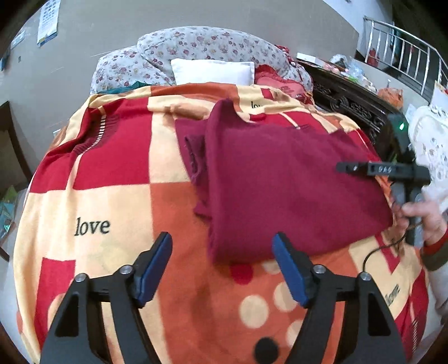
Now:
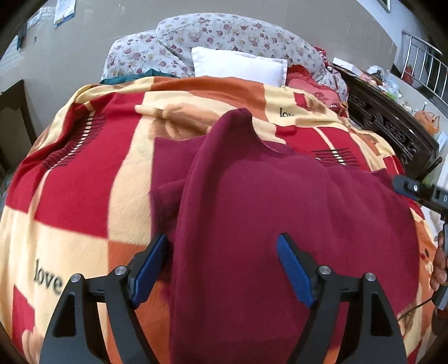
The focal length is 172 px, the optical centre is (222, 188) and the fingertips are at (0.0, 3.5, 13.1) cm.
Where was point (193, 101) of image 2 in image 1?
[187, 101]
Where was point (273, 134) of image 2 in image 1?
[249, 120]
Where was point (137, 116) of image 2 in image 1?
[147, 113]
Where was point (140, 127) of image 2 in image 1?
[154, 119]
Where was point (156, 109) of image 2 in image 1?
[164, 107]
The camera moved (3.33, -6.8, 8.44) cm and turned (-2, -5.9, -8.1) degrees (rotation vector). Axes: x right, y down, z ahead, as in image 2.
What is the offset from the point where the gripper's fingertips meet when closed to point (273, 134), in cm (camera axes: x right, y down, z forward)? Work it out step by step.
In image 1: (249, 120)
Lens distortion: too large to triangulate
Depth by eye ≈ 29.9 cm
Right of the camera ≈ 9.5 cm
Down from the camera ≈ -9.9 cm
Offset = (right, down, depth) - fingertips = (9.5, -9.9, 29.9) - (0.0, 3.5, 13.1) = (9.5, -13.4, 16.8) cm
Between the fingers? no
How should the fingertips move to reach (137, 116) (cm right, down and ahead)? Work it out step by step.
In image 1: (147, 113)
Lens distortion: too large to triangulate
Depth by eye ≈ 21.1 cm
Right of the camera ≈ -12.4 cm
Down from the camera ≈ -10.4 cm
Offset = (right, down, depth) - fingertips = (-12.4, -10.4, 21.1) - (0.0, 3.5, 13.1) = (-12.4, -13.9, 8.0) cm
Between the fingers? no
